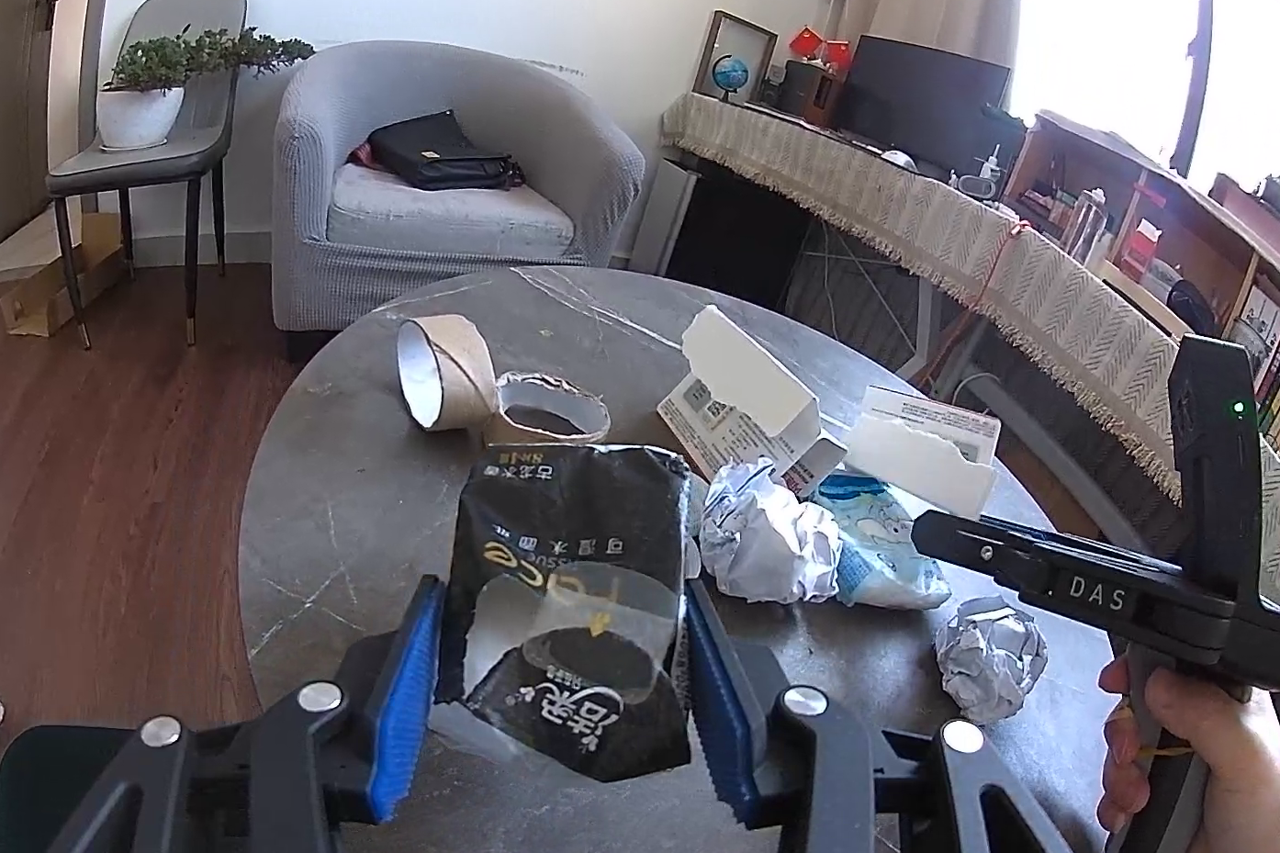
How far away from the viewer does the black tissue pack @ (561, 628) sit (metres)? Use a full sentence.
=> The distance from the camera to the black tissue pack @ (561, 628) is 0.100 metres.
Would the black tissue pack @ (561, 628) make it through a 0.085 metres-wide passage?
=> Yes.
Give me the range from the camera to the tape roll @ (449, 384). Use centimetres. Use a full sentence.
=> Looking through the camera, the tape roll @ (449, 384) is about 19.4 centimetres away.
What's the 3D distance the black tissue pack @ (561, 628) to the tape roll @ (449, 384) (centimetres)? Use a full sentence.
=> Measured in 3D, the distance from the black tissue pack @ (561, 628) to the tape roll @ (449, 384) is 11.6 centimetres.
